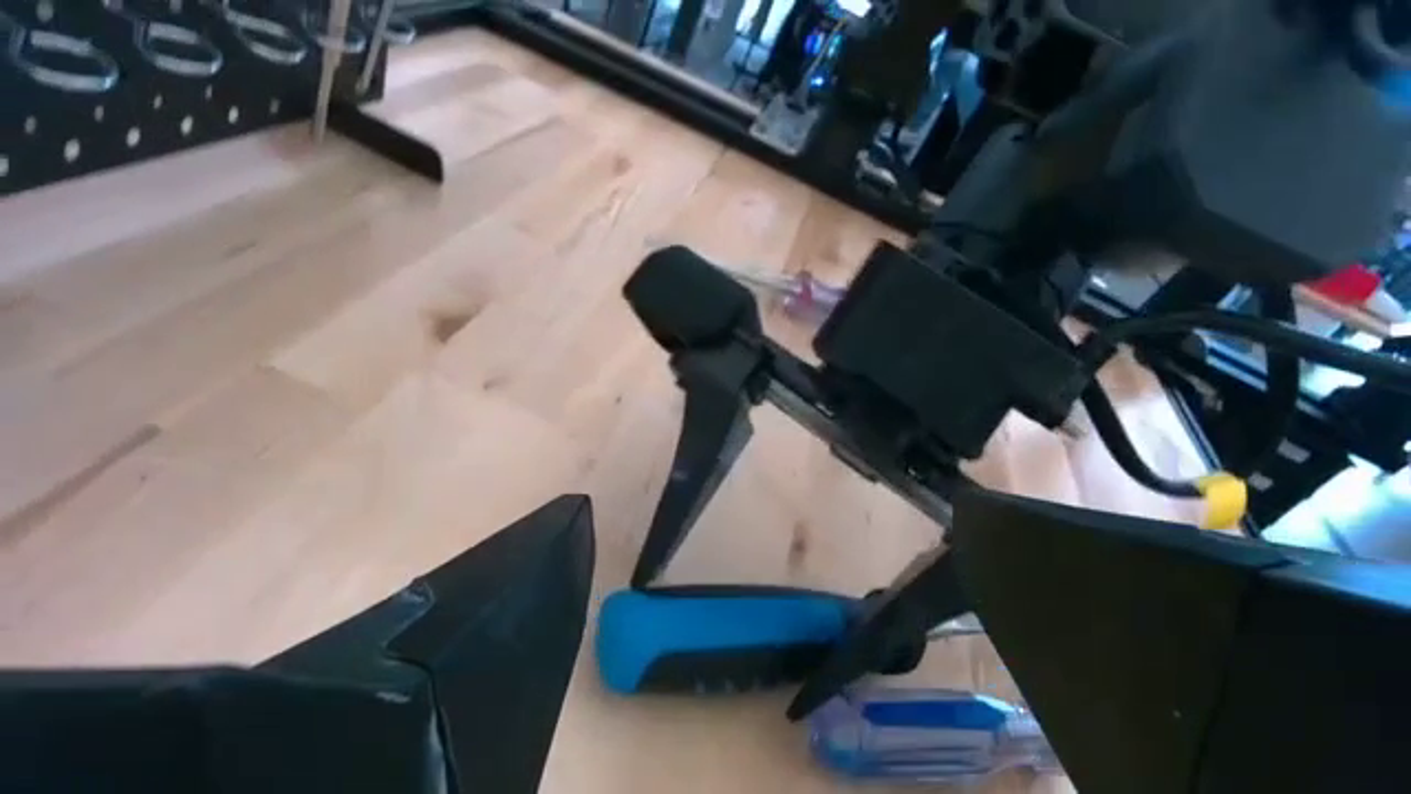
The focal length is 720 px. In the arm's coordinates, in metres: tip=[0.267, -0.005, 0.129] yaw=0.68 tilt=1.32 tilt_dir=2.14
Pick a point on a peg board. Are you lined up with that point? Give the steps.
Peg board: pixel (76, 133)
Going straight down, the gripper lands: below the image
Error right in the image ~ -0.243 m
Error up in the image ~ 0.210 m
Image right, in the arm's axes = (cos(yaw), sin(yaw)) = (cos(0.68), sin(0.68)) = (0.778, 0.629)
Image up, in the arm's axes = (-sin(yaw), cos(yaw)) = (-0.629, 0.778)
Move = error right * image right + error up * image up = -0.243 * (0.778, 0.629) + 0.210 * (-0.629, 0.778) = (-0.321, 0.011) m
New position = tip + move = (0.267, -0.005) + (-0.321, 0.011) = (-0.054, 0.006) m
Length of the move = sqrt((-0.321)**2 + 0.011**2) = 0.321 m
Lined up (within 0.02 m)? 0.321 >= 0.02, so no
